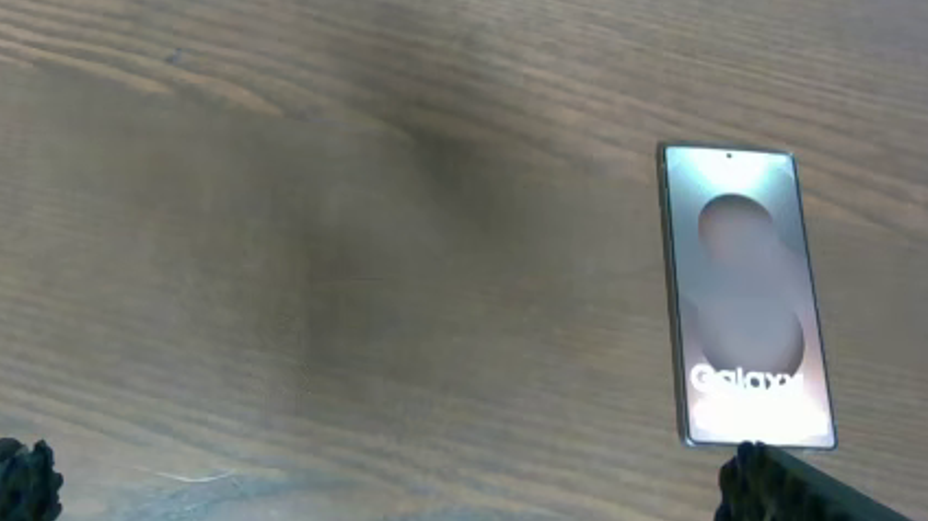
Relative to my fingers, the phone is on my right.
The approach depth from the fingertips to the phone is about 0.246 meters.
